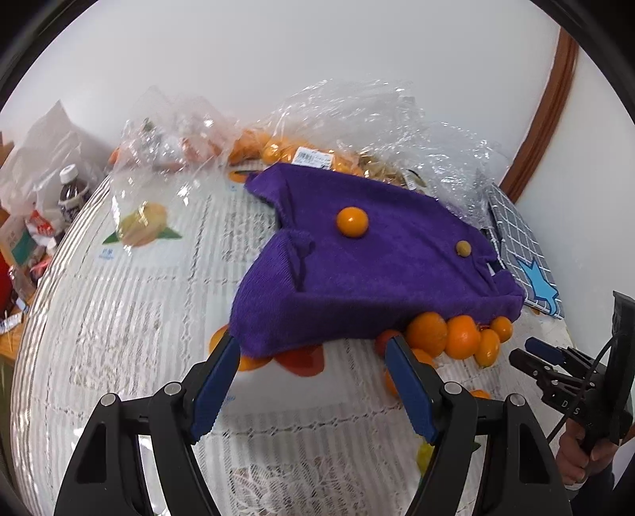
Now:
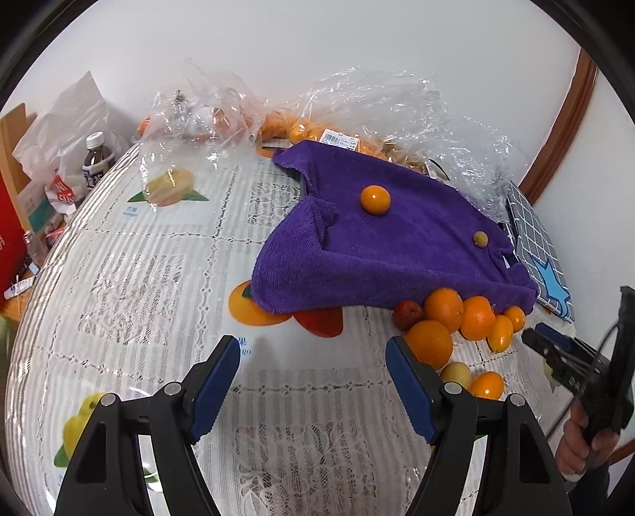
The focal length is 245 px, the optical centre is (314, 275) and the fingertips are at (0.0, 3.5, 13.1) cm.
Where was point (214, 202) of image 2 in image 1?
[187, 239]
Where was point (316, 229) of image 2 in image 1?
[290, 268]
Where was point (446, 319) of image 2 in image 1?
[429, 346]
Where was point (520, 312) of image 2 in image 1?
[507, 321]
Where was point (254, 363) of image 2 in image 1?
[240, 408]
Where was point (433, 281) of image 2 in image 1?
[415, 304]
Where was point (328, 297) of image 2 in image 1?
[307, 335]
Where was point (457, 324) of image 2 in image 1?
[441, 348]
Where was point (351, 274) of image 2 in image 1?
[329, 310]
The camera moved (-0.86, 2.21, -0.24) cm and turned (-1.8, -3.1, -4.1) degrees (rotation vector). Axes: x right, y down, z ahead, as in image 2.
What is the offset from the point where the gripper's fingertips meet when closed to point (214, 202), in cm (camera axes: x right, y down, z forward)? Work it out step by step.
Same point in image 1: (187, 239)
Lens distortion: too large to triangulate
Estimated depth ≈ 21.9 cm
Right of the camera ≈ -9.9 cm
Down from the camera ≈ -7.2 cm
From the fingertips = (right, down, depth) − fingertips = (-9.9, -7.2, 21.9) − (0.0, 3.5, 13.1) = (-9.9, -10.7, 8.8) cm
Is that point where the fingertips would close? no
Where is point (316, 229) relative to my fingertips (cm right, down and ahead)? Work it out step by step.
Same point in image 1: (290, 268)
Lens distortion: small
With the camera's turn undone = (290, 268) rotated by (1.8, 3.1, 4.1) degrees = (304, 259)
Parallax in y = 259 − 229 = 30 px
Pixels from centre = 259 − 275 = -16 px
Depth = (focal length × move down − pixels from centre × move ahead) ÷ parallax = (245 × 2.21 − (-16) × (-0.24)) ÷ 30 = (541.45 − 3.84) ÷ 30 = 537.61 ÷ 30 = 17.9 cm
Right of the camera = (x − centre x) × depth ÷ focal length = (316 − 314) × 17.9 ÷ 245 = 0.1 cm
Down from the camera = (y − centre y) × depth ÷ focal length = (229 − 275) × 17.9 ÷ 245 = -3.4 cm
From the fingertips = (right, down, depth) − fingertips = (0.1, -3.4, 17.9) − (0.0, 3.5, 13.1) = (0.1, -6.9, 4.8) cm
Is that point where the fingertips would close? no
